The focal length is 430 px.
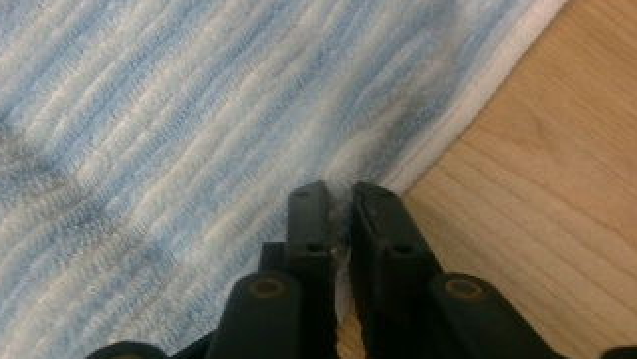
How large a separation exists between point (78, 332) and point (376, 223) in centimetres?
7.0

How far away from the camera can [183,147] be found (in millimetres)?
100

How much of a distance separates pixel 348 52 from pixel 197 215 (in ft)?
0.20

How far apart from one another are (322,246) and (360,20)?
0.07m

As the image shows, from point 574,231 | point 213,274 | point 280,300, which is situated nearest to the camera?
point 280,300

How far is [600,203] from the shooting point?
4.62 inches

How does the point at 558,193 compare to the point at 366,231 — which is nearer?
the point at 366,231

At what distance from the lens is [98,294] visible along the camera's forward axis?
0.305ft

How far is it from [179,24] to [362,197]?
0.07 meters

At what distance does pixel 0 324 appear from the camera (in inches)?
3.62

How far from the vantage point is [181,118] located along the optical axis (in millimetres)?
101

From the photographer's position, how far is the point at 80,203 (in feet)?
0.32

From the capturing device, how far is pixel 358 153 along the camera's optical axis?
9.8 cm

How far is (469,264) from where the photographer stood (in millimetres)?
113

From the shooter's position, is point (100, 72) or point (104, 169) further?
point (100, 72)

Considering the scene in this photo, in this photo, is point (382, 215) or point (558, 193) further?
point (558, 193)

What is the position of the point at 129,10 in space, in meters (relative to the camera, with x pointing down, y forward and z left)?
(-0.047, 0.120, 0.053)

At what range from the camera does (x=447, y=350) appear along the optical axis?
0.06m

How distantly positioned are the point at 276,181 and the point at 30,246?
0.190 feet

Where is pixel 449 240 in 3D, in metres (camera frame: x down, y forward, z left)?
(0.016, 0.114, -0.034)

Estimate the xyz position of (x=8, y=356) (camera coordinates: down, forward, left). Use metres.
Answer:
(0.040, 0.091, 0.069)

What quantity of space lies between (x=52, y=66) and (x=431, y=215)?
0.11 metres

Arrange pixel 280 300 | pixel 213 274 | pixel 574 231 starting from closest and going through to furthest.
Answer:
1. pixel 280 300
2. pixel 213 274
3. pixel 574 231
